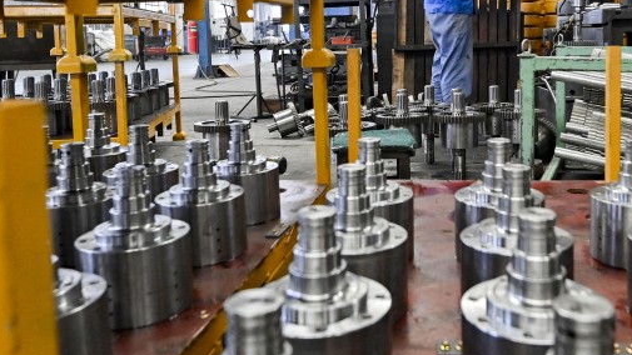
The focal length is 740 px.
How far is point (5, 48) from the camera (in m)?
5.076
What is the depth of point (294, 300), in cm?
128.2
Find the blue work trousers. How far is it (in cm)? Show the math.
Location: (452, 54)
Edge pixels: (448, 100), (451, 13)
Size in pixels = sqrt((451 - 448)^2 + (100 - 13)^2) = 87 px
Actual size ≈ 50.1 cm
Distance from the camera = focal length * actual size / size in pixels = 740 * 50.1 / 87 = 426.1 cm
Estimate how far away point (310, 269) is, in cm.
128.1
